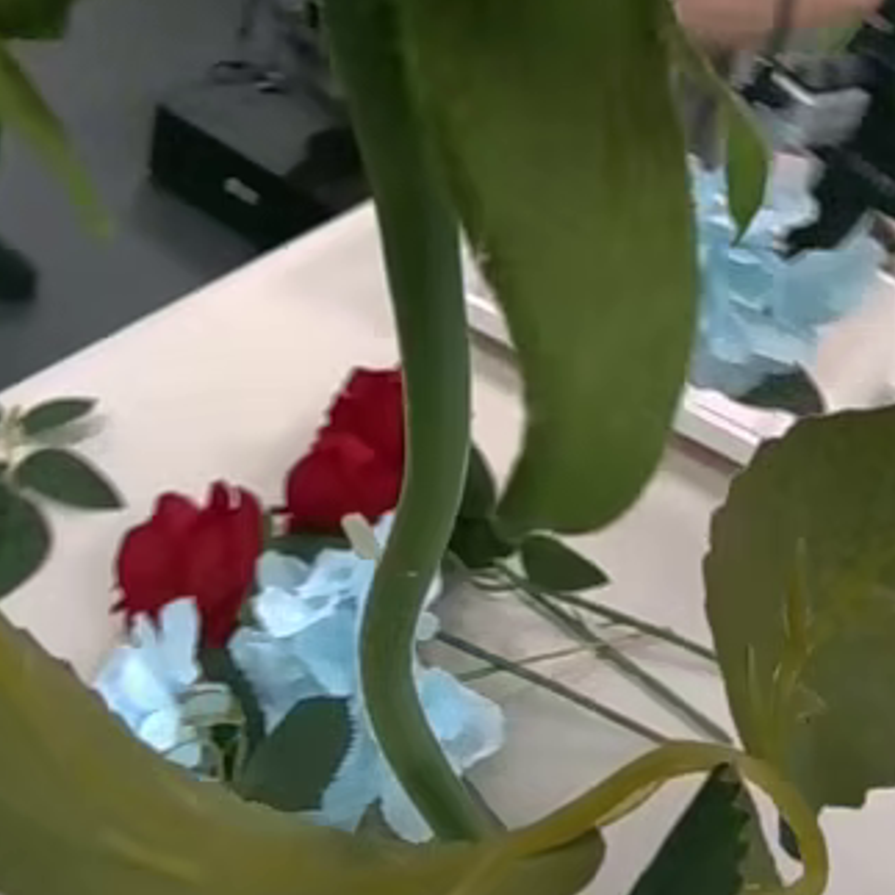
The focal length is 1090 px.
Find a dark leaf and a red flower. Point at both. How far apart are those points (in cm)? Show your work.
Dark leaf: pixel (4, 541), depth: about 54.1 cm
Red flower: pixel (217, 552), depth: about 49.7 cm
Offset across the image: about 12.1 cm
Depth offset = 54.1 - 49.7 = 4.4 cm
Distance = sqrt(offset across the image^2 + depth offset^2) = sqrt(12.1^2 + 4.4^2) = 12.9 cm
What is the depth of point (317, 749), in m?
0.372
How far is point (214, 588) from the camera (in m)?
0.487
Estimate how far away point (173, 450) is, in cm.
64.3
